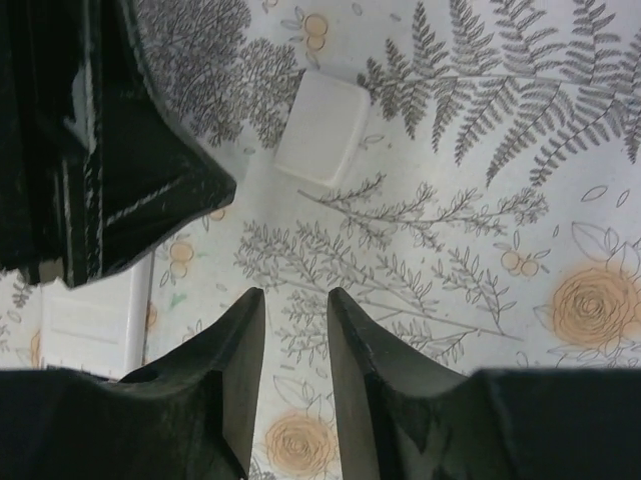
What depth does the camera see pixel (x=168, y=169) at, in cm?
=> Around 16.4 centimetres.
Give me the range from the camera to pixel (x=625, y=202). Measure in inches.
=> Around 8.5 inches.
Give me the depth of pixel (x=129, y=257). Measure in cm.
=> Around 15.4 centimetres.
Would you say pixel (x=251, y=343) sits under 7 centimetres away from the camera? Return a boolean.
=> False
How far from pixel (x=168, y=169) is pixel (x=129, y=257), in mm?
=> Around 37 millimetres.
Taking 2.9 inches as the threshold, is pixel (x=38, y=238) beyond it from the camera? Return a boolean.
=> True
